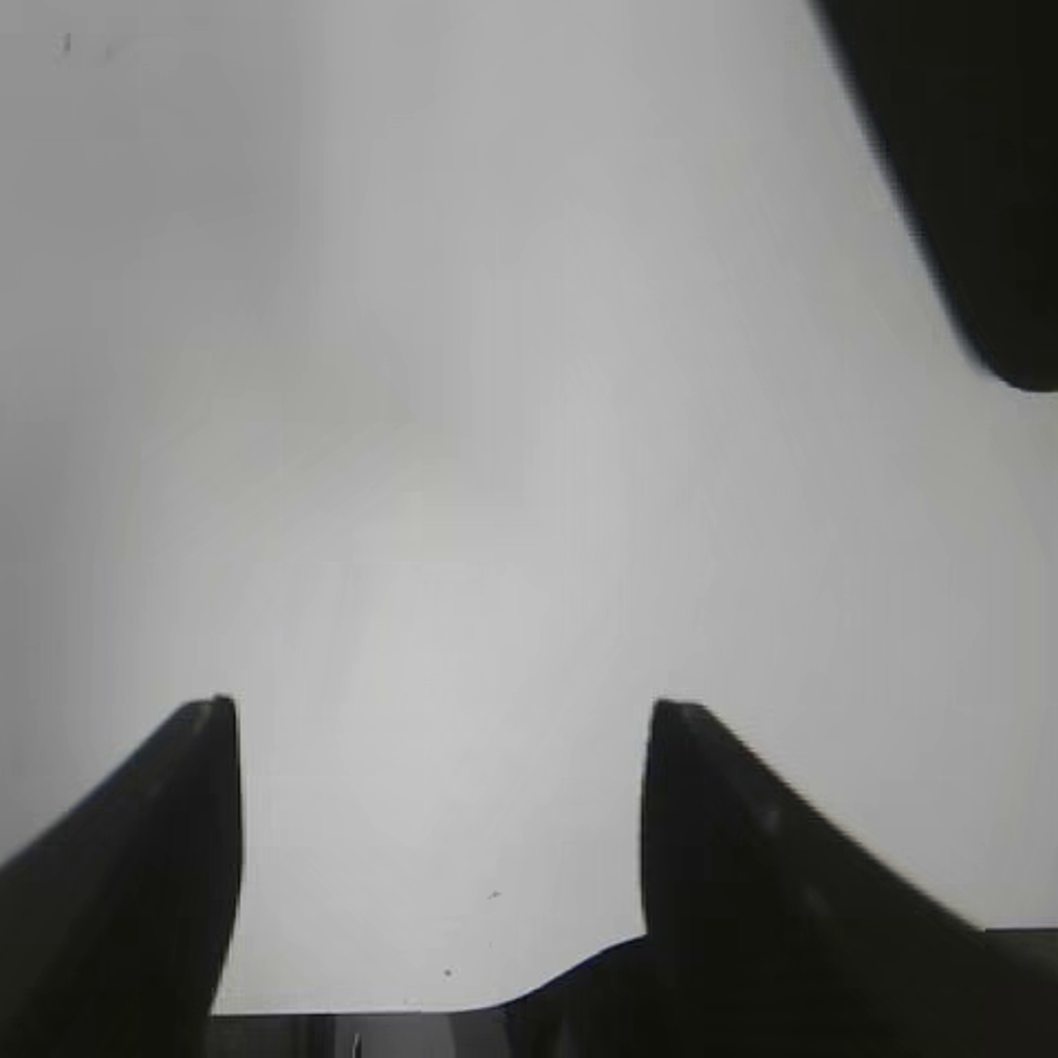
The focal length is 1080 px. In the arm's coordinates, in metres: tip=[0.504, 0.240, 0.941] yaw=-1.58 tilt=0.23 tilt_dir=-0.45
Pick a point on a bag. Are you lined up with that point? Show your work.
Bag: pixel (1015, 177)
Spot straight below the gripper: (372, 514)
Offset right in the picture ≈ 0.148 m
Offset up in the picture ≈ 0.083 m
Picture right, in the arm's axes = (cos(yaw), sin(yaw)) = (cos(-1.58), sin(-1.58)) = (-0.009, -1.000)
Picture up, in the arm's axes = (-sin(yaw), cos(yaw)) = (1.000, -0.009)
Move = offset right × picture right + offset up × picture up = 0.148 × (-0.009, -1.000) + 0.083 × (1.000, -0.009) = (0.082, -0.149) m
Goal = tip + move = (0.504, 0.240) + (0.082, -0.149) = (0.586, 0.091) m
Length of the move = √(0.082² + (-0.149)²) = 0.170 m
Lined up (within 0.02 m)? 0.170 ≥ 0.02, so no
